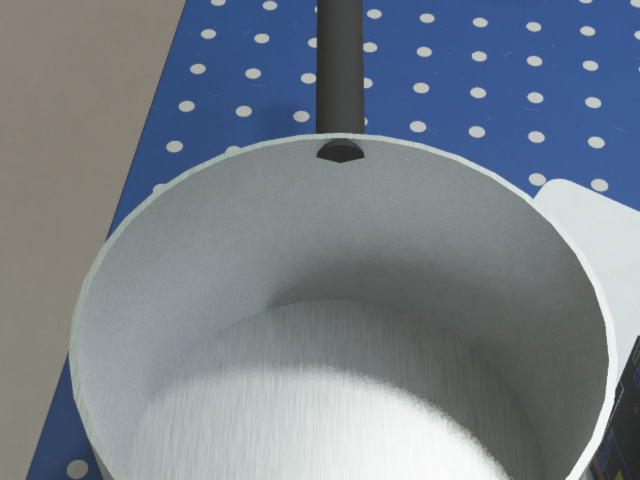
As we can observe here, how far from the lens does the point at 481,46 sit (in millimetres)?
669

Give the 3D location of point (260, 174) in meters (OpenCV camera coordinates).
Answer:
(-0.026, -0.029, 0.454)

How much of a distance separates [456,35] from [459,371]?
10.39 inches

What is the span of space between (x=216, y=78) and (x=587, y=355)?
1.078 feet

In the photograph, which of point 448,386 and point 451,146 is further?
point 451,146

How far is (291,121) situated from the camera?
621 mm

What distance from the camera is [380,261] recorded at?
0.502m

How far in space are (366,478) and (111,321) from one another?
0.135 m

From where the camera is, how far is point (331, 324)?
519mm

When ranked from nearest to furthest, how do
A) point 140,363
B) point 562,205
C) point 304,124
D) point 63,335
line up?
point 140,363, point 562,205, point 304,124, point 63,335

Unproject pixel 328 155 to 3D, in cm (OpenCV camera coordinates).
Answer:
(0.4, -3.7, 45.2)

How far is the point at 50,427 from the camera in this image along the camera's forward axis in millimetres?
484

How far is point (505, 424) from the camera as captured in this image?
482 mm

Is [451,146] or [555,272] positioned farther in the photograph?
[451,146]

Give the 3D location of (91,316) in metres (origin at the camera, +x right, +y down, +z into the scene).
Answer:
(-0.087, 0.029, 0.397)

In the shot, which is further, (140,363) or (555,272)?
(140,363)

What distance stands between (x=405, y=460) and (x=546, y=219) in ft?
0.430

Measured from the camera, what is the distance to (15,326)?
1.582 m

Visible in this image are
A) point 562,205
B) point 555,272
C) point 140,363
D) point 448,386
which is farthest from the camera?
point 562,205

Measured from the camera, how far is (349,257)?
1.652 feet

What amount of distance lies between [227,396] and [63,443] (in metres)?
0.078

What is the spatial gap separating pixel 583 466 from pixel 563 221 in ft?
0.805

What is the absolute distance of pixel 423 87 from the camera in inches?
25.28
